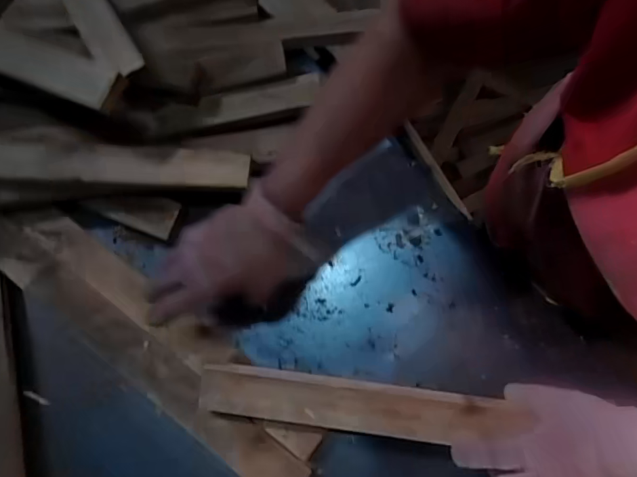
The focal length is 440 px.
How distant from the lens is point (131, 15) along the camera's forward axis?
630 millimetres

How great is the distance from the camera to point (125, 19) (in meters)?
0.631

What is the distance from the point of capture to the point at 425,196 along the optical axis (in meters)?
0.570

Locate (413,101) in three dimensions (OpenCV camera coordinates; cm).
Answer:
(8.5, -12.3, 39.3)

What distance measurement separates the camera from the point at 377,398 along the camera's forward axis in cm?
45.4

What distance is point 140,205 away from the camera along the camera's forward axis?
56.9cm

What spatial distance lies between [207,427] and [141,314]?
0.516 feet

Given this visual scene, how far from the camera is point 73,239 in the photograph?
566 millimetres

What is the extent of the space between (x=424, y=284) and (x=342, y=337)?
0.390 ft

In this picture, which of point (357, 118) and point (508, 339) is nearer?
point (357, 118)

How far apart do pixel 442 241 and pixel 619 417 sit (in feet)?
0.819

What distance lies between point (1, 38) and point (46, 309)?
335 mm

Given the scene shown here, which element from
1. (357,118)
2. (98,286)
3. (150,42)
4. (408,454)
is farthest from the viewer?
(150,42)

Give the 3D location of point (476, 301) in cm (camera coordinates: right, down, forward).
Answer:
(18.9, 7.6, 52.9)

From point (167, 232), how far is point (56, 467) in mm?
307

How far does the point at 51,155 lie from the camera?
0.558m

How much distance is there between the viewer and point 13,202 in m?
0.567

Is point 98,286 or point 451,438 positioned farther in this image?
point 98,286

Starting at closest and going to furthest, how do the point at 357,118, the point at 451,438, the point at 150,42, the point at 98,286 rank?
the point at 357,118
the point at 451,438
the point at 98,286
the point at 150,42

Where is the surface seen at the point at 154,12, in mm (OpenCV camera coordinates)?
(-234, -322, 626)

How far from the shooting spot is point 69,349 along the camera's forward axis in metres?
0.533

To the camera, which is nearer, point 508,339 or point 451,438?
point 451,438

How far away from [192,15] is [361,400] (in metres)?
0.563
